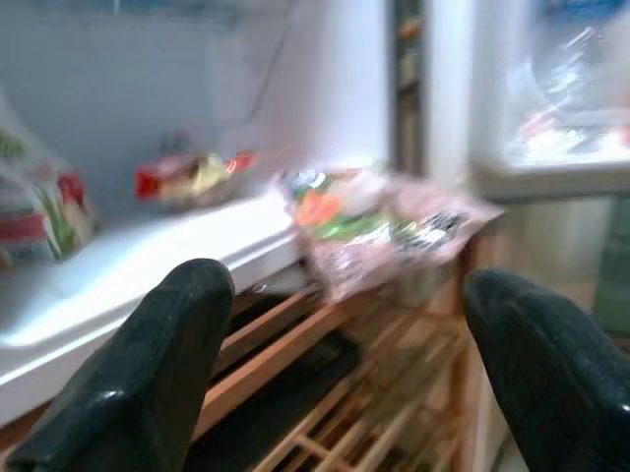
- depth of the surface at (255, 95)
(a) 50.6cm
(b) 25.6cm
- (a)
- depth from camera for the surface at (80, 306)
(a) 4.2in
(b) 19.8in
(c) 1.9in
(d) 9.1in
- (d)
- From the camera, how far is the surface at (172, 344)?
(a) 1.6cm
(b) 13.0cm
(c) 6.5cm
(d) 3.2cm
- (c)
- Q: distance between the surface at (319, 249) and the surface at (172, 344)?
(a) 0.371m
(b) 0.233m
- (b)
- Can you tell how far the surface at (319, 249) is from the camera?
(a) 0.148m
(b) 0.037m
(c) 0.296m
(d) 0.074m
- (c)
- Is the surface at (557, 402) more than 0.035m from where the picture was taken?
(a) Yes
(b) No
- (a)
